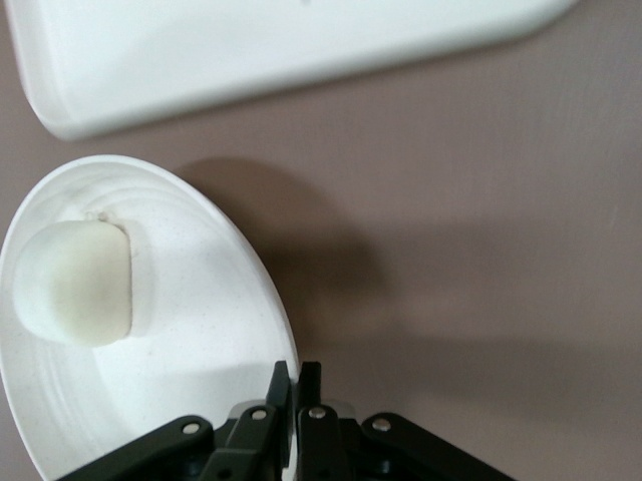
What's the depth to the plate at pixel 181,401?
Answer: 20.0 centimetres from the camera.
What's the depth to the point at 398,322?
Answer: 17.7 centimetres.
Which one's further back, the point at 334,74 or the bun at pixel 76,283?
Answer: The bun at pixel 76,283.
Need to know how much deeper the point at 62,356 is than the point at 320,358.
Answer: Depth difference is 4.6 centimetres.
is the point at 573,155 behind the point at 379,253 depth-wise
Return a boolean.
Answer: False
What is the depth value of the point at 461,284?
Answer: Estimated at 16.3 centimetres.
